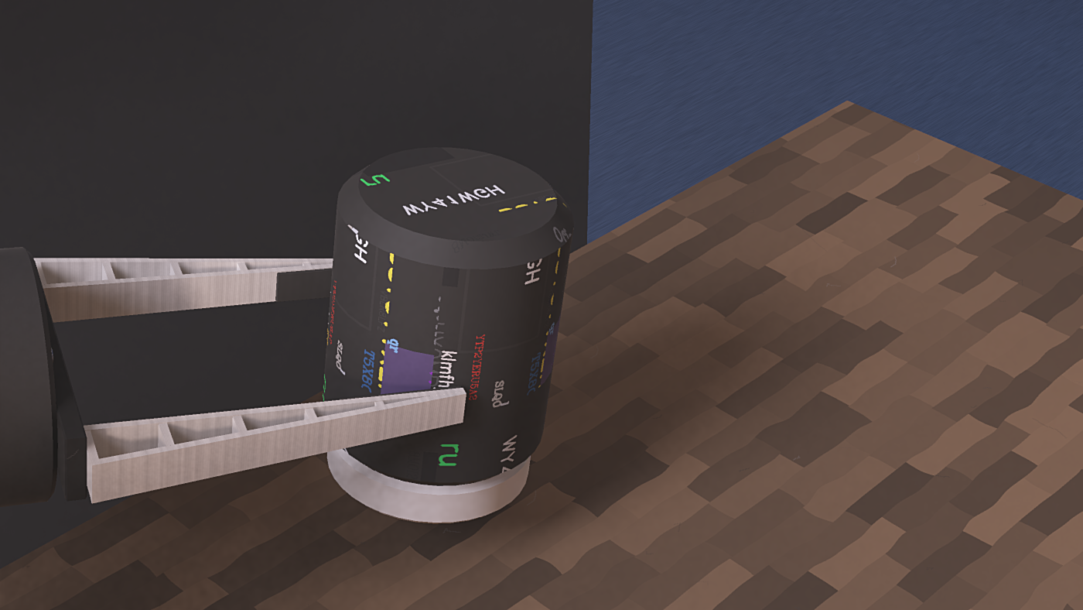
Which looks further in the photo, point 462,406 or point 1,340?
point 462,406

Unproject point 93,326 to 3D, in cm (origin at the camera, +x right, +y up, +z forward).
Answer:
(-20.5, -1.0, 85.5)

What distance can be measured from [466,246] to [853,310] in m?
0.256

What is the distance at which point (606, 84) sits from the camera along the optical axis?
236.0cm

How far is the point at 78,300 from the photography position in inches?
23.21

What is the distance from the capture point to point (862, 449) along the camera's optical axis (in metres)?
0.682

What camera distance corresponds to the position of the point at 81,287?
1.927 feet

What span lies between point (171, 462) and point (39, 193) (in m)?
0.316

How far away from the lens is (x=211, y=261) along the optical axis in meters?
0.611

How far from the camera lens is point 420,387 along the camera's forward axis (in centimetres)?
56.7

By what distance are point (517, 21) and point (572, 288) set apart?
25.8cm

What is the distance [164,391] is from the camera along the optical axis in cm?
90.5

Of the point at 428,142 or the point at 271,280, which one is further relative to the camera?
the point at 428,142

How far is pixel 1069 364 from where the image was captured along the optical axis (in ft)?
2.380

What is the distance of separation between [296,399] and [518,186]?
0.422 meters

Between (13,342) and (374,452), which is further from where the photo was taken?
(374,452)

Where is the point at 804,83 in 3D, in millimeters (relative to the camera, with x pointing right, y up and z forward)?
(334, 280, 2366)
